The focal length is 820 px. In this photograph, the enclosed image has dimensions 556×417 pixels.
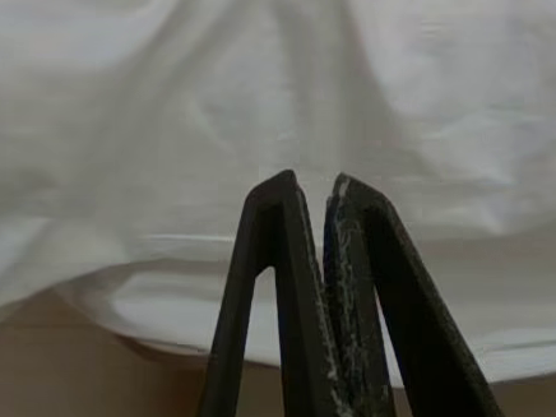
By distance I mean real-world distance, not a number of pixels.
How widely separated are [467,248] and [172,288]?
0.22m

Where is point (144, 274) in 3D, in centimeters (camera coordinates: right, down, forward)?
(-10.0, 5.0, 61.0)

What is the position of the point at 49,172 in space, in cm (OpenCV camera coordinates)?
(-13.5, -2.1, 48.4)

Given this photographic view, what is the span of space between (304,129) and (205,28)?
90mm

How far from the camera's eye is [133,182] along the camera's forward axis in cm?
54.9

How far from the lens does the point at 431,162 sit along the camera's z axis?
512 mm

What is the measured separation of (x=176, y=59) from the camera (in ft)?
1.66

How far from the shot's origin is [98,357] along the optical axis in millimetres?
1020

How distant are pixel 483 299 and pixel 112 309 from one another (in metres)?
0.28

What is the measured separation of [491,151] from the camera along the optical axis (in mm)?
506

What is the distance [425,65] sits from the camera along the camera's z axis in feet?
1.63

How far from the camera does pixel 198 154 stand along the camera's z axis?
0.55 meters

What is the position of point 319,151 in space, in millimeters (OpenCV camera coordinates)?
(27, -37, 543)

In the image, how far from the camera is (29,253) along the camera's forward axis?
520 millimetres

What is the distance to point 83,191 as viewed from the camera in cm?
52.5
